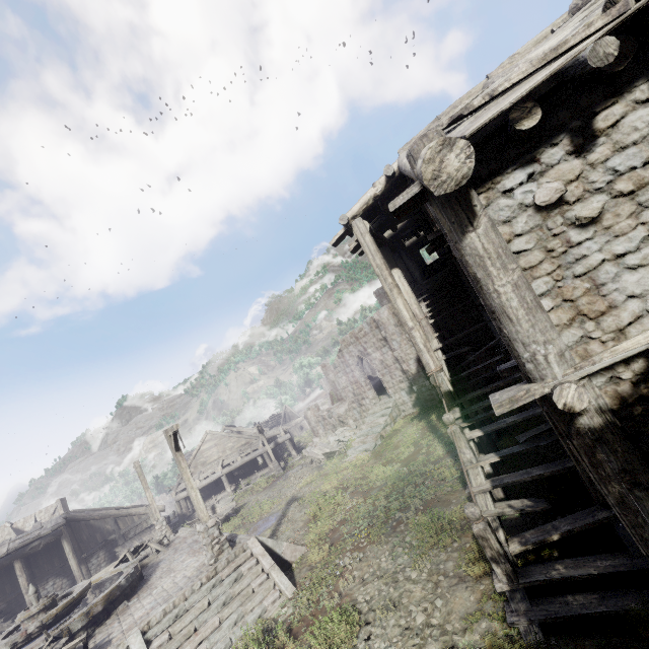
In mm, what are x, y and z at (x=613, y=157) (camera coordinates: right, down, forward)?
(3145, -1818, 3537)

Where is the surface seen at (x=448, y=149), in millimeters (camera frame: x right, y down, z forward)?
(1325, -1866, 3461)

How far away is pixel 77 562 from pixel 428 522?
80.0ft

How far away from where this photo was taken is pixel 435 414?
66.4ft

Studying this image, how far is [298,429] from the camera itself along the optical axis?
5644cm

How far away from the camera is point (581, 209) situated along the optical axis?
3580 millimetres

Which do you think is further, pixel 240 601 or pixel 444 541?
pixel 240 601

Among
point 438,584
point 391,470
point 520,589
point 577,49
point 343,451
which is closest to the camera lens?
point 577,49

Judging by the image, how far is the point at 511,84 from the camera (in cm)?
419

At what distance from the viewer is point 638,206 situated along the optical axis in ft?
11.3

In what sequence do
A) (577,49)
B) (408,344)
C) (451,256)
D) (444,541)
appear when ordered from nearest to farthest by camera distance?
(577,49) → (444,541) → (451,256) → (408,344)

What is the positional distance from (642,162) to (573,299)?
155cm

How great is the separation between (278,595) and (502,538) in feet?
23.9

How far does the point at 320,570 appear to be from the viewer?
10.2 m

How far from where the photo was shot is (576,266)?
3646mm

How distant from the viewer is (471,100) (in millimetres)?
7867

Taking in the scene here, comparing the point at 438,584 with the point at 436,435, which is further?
the point at 436,435

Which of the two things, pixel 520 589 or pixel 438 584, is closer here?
pixel 520 589

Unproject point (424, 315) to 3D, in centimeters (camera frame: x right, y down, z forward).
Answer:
(352, -30, 1145)

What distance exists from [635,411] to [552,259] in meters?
1.81

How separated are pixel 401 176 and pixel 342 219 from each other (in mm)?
2088

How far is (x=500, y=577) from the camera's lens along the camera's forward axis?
5.60 m

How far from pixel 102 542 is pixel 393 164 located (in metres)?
30.3
